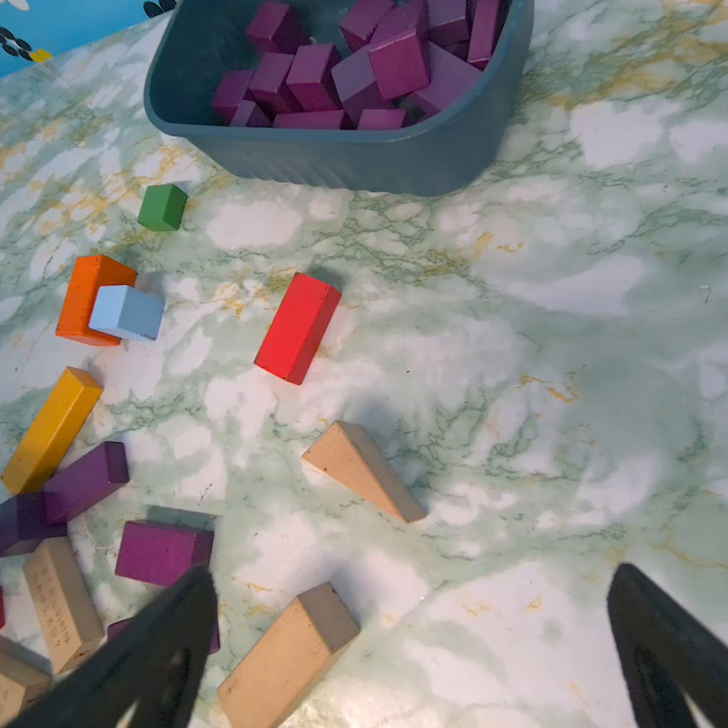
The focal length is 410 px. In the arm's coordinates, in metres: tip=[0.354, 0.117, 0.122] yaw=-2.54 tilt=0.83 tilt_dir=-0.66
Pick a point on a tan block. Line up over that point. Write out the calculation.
Tan block: at (295, 653)
Spot straight below the gripper: (473, 542)
Gap right in the picture ≈ -0.077 m
Gap up in the picture ≈ -0.044 m
Picture right, in the arm's axes = (cos(yaw), sin(yaw)) = (cos(-2.54), sin(-2.54)) = (-0.824, -0.566)
Picture up, in the arm's axes = (-sin(yaw), cos(yaw)) = (0.566, -0.824)
Move = gap right · picture right + gap up · picture up = -0.077 · (-0.824, -0.566) + (-0.044) · (0.566, -0.824) = (0.039, 0.080) m
Goal = tip + move = (0.354, 0.117) + (0.039, 0.080) = (0.393, 0.197) m
Distance to move = √(0.039² + 0.080²) = 0.089 m
Already lined up (within 0.02 m)? 0.089 ≥ 0.02, so no
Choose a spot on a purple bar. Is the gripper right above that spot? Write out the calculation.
Purple bar: at (161, 549)
Spot straight below the gripper: (473, 542)
Gap right in the picture ≈ -0.179 m
Gap up in the picture ≈ -0.009 m
Picture right, in the arm's axes = (cos(yaw), sin(yaw)) = (cos(-2.54), sin(-2.54)) = (-0.824, -0.566)
Picture up, in the arm's axes = (-sin(yaw), cos(yaw)) = (0.566, -0.824)
Move = gap right · picture right + gap up · picture up = -0.179 · (-0.824, -0.566) + (-0.009) · (0.566, -0.824) = (0.142, 0.109) m
Goal = tip + move = (0.354, 0.117) + (0.142, 0.109) = (0.496, 0.226) m
Distance to move = √(0.142² + 0.109²) = 0.179 m
Lined up (within 0.02 m)? 0.179 ≥ 0.02, so no
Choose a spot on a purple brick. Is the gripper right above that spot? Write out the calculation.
Purple brick: at (16, 524)
Spot straight below the gripper: (473, 542)
Gap right in the picture ≈ -0.293 m
Gap up in the picture ≈ 0.000 m
Picture right, in the arm's axes = (cos(yaw), sin(yaw)) = (cos(-2.54), sin(-2.54)) = (-0.824, -0.566)
Picture up, in the arm's axes = (-sin(yaw), cos(yaw)) = (0.566, -0.824)
Move = gap right · picture right + gap up · picture up = -0.293 · (-0.824, -0.566) + 0.000 · (0.566, -0.824) = (0.241, 0.166) m
Goal = tip + move = (0.354, 0.117) + (0.241, 0.166) = (0.595, 0.283) m
Distance to move = √(0.241² + 0.166²) = 0.293 m
Lined up (within 0.02 m)? 0.293 ≥ 0.02, so no
